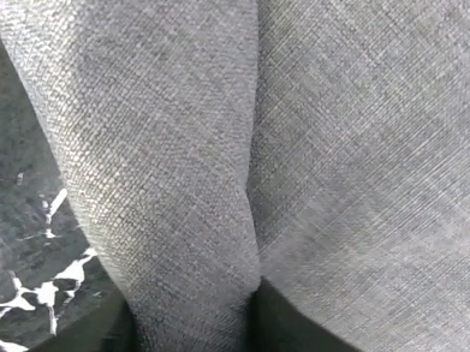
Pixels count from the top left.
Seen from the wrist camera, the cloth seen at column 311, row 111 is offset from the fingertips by 31 millimeters to the right.
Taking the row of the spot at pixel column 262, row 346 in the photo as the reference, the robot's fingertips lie above it.
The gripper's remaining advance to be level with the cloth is 25 millimeters.
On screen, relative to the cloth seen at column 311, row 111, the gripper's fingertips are lower.
